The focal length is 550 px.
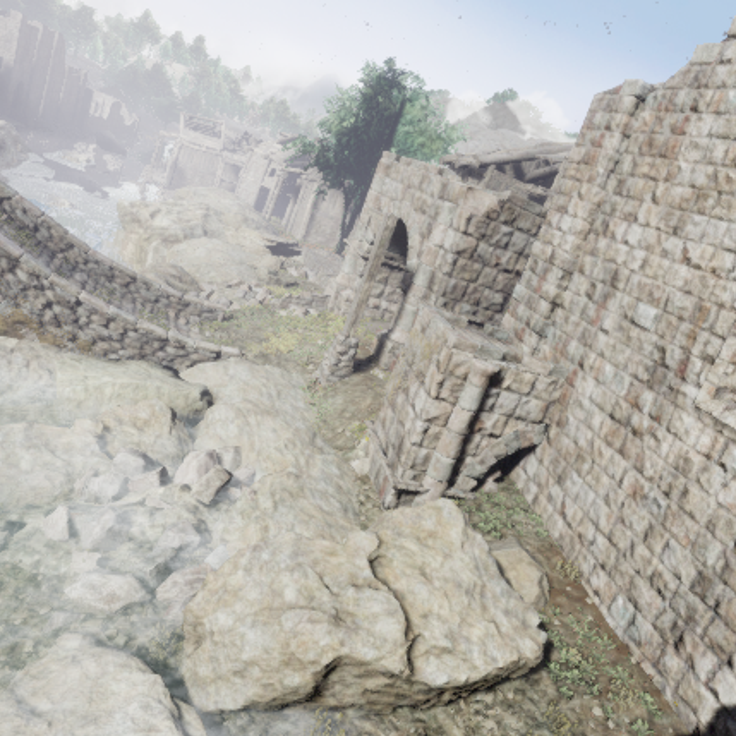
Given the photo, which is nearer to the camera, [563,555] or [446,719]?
[446,719]

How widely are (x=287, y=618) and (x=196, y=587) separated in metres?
2.51

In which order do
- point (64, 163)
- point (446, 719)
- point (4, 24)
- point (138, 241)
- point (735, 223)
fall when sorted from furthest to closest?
point (4, 24) > point (64, 163) > point (138, 241) > point (735, 223) > point (446, 719)

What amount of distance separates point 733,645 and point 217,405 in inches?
429

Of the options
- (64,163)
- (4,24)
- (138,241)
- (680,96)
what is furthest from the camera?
(4,24)

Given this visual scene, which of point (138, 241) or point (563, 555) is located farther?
point (138, 241)

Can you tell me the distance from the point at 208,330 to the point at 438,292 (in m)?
7.75

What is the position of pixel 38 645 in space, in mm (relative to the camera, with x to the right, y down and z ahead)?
(-4167, 3539, 7941)

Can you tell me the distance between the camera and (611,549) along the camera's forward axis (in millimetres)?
8769

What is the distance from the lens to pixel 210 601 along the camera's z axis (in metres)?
7.32

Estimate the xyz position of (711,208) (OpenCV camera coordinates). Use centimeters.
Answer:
(557, -259, 814)

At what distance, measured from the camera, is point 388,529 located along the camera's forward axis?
7.59 meters

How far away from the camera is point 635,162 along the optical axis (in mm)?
9804

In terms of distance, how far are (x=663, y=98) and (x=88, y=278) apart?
15545 millimetres

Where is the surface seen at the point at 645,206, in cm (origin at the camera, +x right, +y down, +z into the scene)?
(514, -298, 940)

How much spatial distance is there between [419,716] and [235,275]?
2017 cm

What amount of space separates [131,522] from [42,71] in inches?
3671

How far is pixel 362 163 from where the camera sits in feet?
118

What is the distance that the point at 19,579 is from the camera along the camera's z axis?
29.3ft

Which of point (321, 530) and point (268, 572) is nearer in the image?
point (268, 572)

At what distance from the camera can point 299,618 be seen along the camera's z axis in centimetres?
677

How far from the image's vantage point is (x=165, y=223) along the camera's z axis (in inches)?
1150

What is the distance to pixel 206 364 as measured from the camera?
49.7 feet
